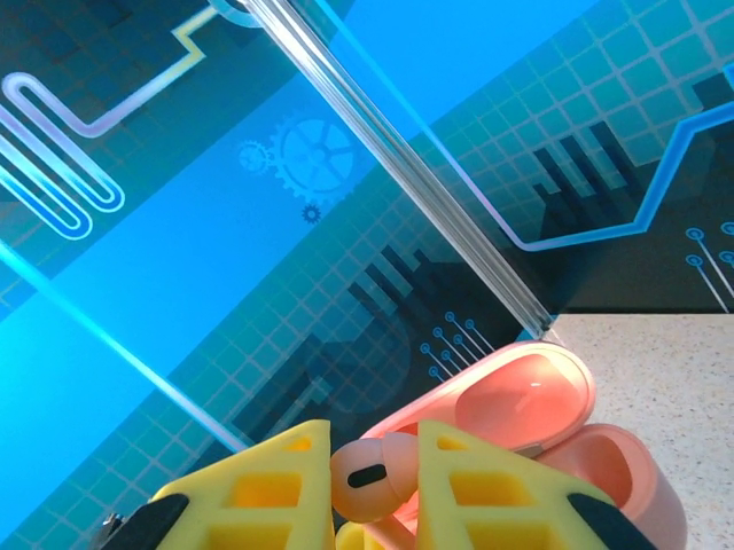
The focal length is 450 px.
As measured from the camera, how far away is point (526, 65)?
501 mm

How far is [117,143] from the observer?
23.89 inches

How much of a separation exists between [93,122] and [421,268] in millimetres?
531

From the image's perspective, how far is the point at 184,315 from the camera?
627mm

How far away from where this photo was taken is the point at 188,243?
636 millimetres

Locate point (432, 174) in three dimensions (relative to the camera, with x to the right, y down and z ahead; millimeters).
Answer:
(109, -177, 759)

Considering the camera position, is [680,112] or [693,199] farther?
[693,199]

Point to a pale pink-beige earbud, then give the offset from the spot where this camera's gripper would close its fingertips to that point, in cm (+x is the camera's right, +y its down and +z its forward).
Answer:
(369, 474), offset (-0.1, 0.2, -0.9)

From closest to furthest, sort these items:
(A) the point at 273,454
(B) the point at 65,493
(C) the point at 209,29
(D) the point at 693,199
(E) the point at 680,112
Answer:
(A) the point at 273,454, (E) the point at 680,112, (D) the point at 693,199, (B) the point at 65,493, (C) the point at 209,29

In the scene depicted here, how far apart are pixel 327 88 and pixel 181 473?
2.007 feet

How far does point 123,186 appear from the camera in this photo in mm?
607

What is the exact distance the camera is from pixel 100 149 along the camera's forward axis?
598 millimetres

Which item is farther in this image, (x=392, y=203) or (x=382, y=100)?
(x=392, y=203)

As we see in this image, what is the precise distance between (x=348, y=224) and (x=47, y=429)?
494 millimetres

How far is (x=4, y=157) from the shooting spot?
554mm

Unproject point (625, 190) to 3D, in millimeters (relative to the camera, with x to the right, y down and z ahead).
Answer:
(308, -106, 533)

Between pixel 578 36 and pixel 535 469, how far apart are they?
49.5 cm

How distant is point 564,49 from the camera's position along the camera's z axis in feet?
1.513
